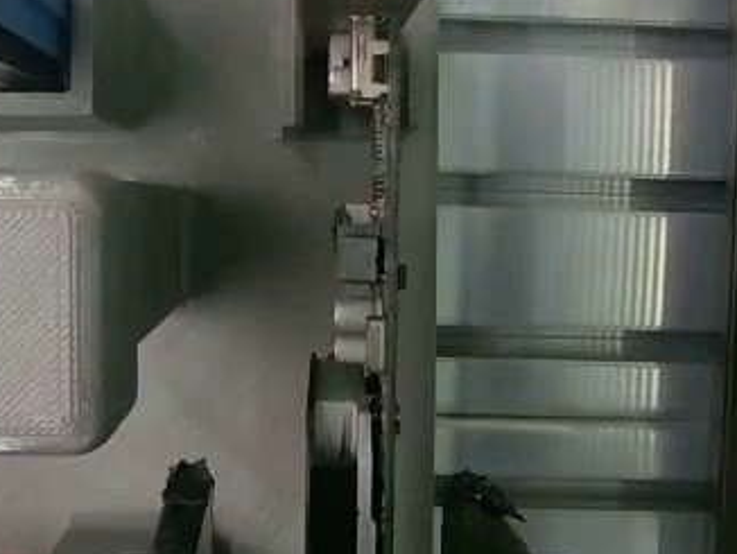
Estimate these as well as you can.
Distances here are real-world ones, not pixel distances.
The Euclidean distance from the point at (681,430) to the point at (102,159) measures 16.7 cm.
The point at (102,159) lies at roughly 21.9 cm from the camera.
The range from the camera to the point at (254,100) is 22.2 cm.
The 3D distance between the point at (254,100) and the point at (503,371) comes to 9.6 cm.
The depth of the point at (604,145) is 23.7 cm.
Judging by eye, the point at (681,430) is 24.5 cm from the camera.
